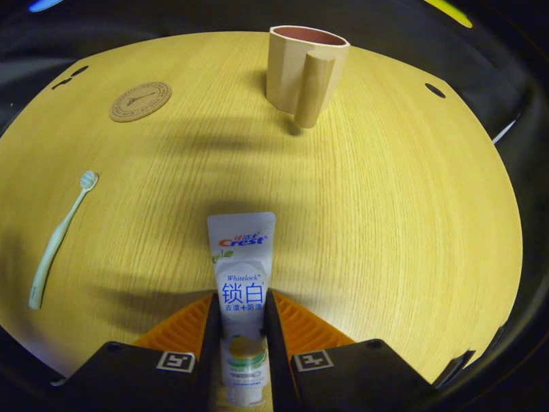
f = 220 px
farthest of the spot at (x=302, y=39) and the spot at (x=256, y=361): the spot at (x=302, y=39)
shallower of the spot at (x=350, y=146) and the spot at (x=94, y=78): the spot at (x=350, y=146)
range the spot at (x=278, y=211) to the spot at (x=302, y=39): 21.2 cm
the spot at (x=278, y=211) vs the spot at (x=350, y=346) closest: the spot at (x=350, y=346)
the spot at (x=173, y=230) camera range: 15.5 cm
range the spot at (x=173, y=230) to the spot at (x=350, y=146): 18.6 cm
